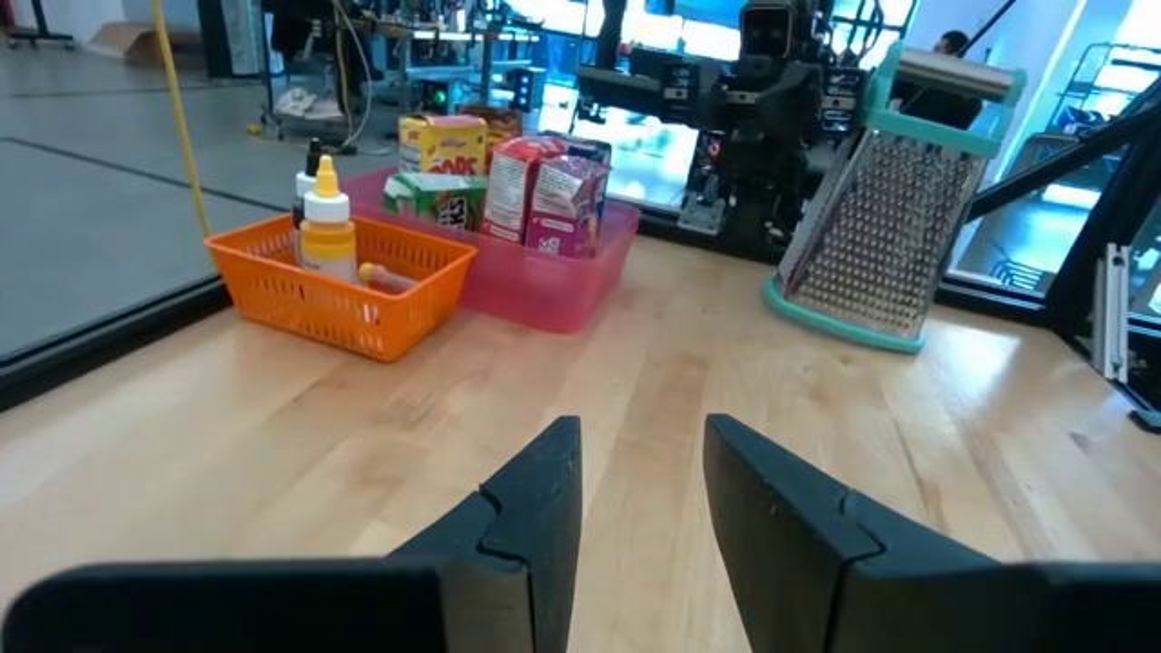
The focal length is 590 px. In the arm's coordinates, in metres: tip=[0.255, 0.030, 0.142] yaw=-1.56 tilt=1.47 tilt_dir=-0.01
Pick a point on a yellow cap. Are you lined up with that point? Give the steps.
Yellow cap: at (323, 180)
Spot straight below the gripper: below the image
Error right in the image ~ -0.177 m
Error up in the image ~ 0.294 m
Image right, in the arm's axes = (cos(yaw), sin(yaw)) = (cos(-1.56), sin(-1.56)) = (0.011, -1.000)
Image up, in the arm's axes = (-sin(yaw), cos(yaw)) = (1.000, 0.011)
Move = error right * image right + error up * image up = -0.177 * (0.011, -1.000) + 0.294 * (1.000, 0.011) = (0.292, 0.180) m
Target = tip + move = (0.255, 0.030) + (0.292, 0.180) = (0.547, 0.210) m
Length of the move = sqrt(0.292**2 + 0.180**2) = 0.343 m
Lined up (within 0.02 m)? 0.343 >= 0.02, so no
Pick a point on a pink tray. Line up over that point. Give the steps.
Pink tray: at (537, 289)
Spot straight below the gripper: below the image
Error right in the image ~ -0.031 m
Error up in the image ~ 0.341 m
Image right, in the arm's axes = (cos(yaw), sin(yaw)) = (cos(-1.56), sin(-1.56)) = (0.011, -1.000)
Image up, in the arm's axes = (-sin(yaw), cos(yaw)) = (1.000, 0.011)
Move = error right * image right + error up * image up = -0.031 * (0.011, -1.000) + 0.341 * (1.000, 0.011) = (0.341, 0.035) m
Target = tip + move = (0.255, 0.030) + (0.341, 0.035) = (0.596, 0.065) m
Length of the move = sqrt(0.341**2 + 0.035**2) = 0.343 m
Lined up before the move (within 0.02 m)? 0.343 >= 0.02, so no
